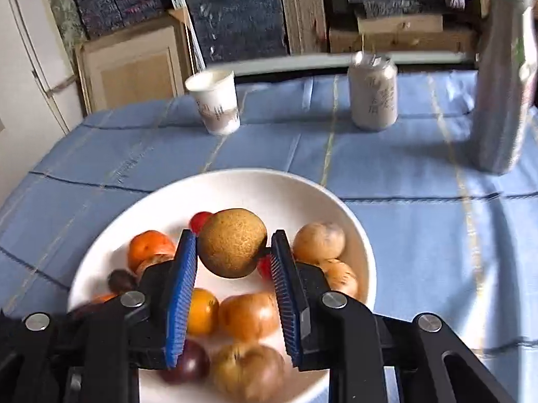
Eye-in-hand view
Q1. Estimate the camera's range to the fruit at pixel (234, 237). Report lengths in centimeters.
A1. 12

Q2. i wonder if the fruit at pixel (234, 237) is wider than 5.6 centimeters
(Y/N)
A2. N

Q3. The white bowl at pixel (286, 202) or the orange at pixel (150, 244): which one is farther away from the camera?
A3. white bowl

